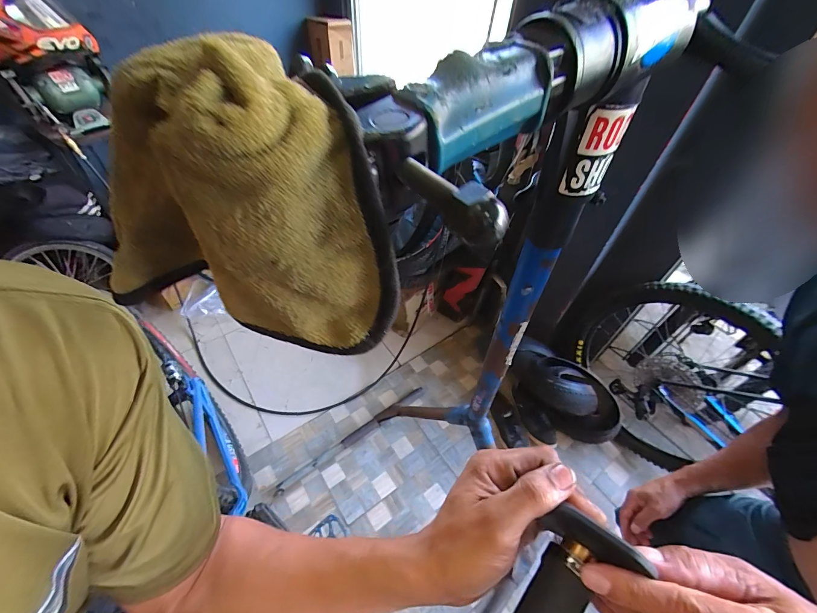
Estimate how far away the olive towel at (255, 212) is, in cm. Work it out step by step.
Edge pixels: (253, 35), (255, 331)
Actual size ≈ 13.4 cm
Size in the image = √((255 − 253)² + (331 − 35)²) = 296 px
Focal length ≈ 340 px
Depth = focal length × actual size / size in the image = 340 × 13.4 / 296 = 15.4 cm
